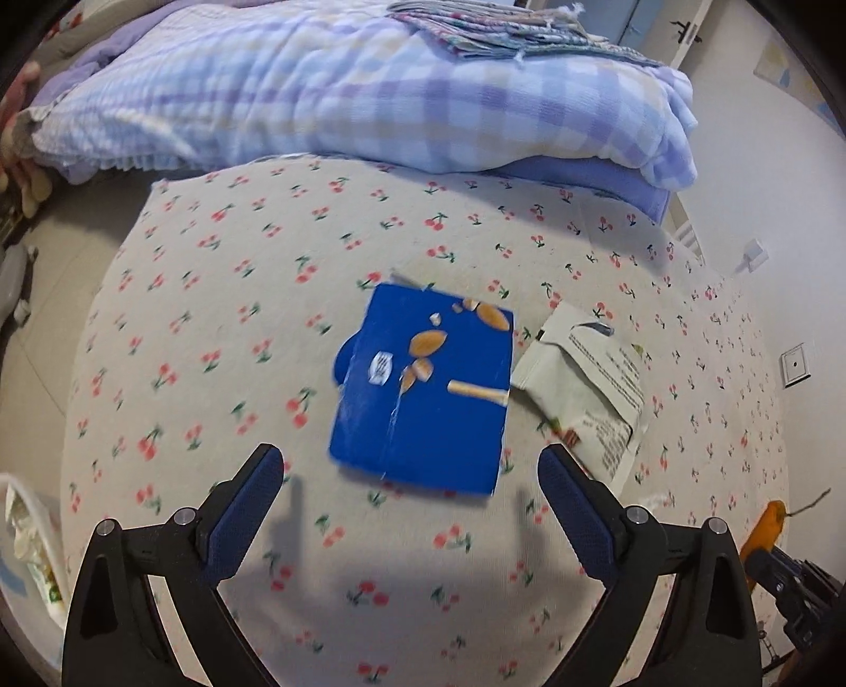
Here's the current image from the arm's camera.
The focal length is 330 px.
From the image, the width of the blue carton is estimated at 8.0 cm.
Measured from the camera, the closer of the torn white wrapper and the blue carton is the blue carton.
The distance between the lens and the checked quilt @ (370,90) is 18.0 cm.
